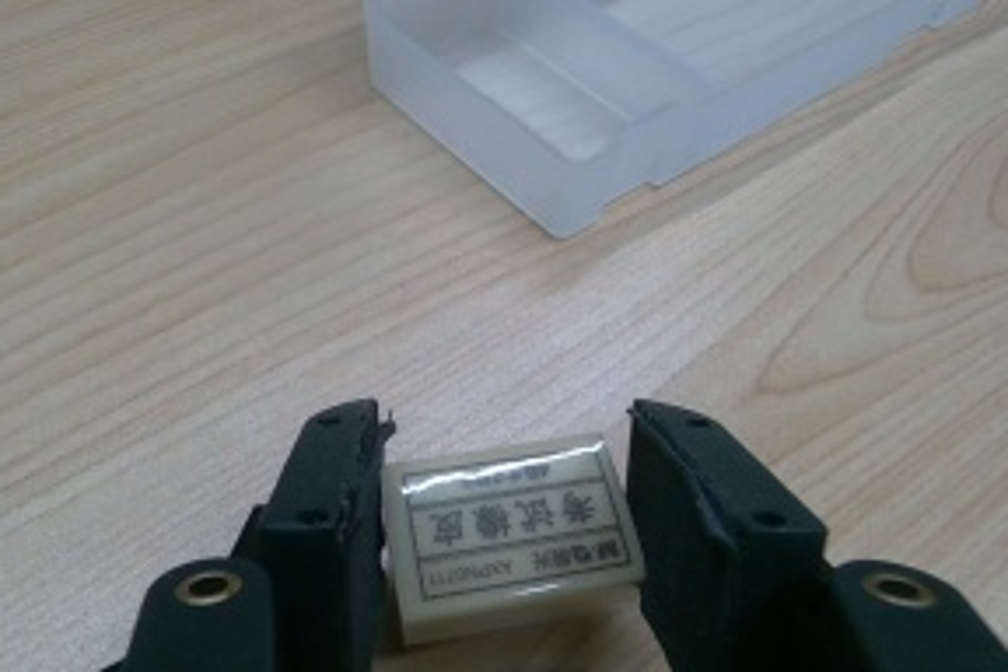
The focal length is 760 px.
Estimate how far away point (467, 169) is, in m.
0.170
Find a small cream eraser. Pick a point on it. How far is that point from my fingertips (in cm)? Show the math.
Where the fingertips would meet: pixel (495, 471), depth ≈ 11.4 cm
Small cream eraser: pixel (509, 530), depth ≈ 8.9 cm
Forward = object depth - fingertip depth = 8.9 - 11.4 = -2.5 cm
Right of the fingertips ≈ 0.0 cm
Down from the fingertips ≈ 0.5 cm
Straight-line distance = √(forward² + right² + down²) = √((-2.5)² + 0.0² + 0.5²) = 2.5 cm
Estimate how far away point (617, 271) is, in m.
0.154
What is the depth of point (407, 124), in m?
0.178
